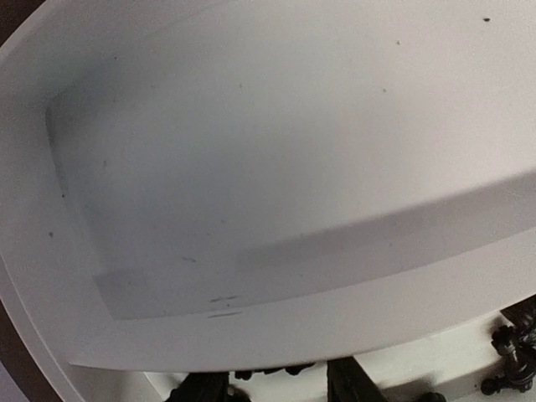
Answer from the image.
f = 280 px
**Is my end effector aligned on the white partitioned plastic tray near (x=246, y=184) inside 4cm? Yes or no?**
no

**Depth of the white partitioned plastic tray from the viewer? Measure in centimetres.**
I'd say 8cm.

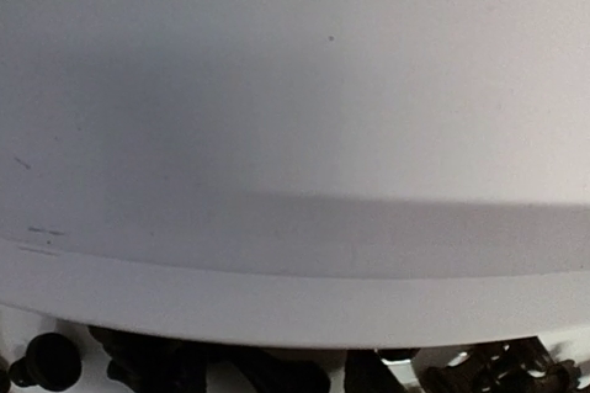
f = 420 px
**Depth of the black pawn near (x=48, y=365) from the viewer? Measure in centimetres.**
I'd say 8cm.

